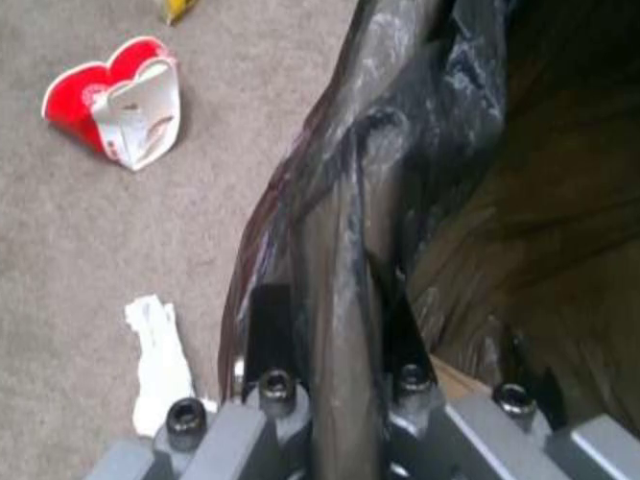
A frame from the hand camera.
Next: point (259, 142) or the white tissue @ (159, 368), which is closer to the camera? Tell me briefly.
That would be the white tissue @ (159, 368).

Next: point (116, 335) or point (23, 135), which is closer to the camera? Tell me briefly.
That would be point (116, 335).

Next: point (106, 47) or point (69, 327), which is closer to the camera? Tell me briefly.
That would be point (69, 327).

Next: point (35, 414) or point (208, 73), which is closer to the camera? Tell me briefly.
That would be point (35, 414).

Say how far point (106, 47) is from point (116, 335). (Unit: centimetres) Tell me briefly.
About 30.6 cm, straight-line.

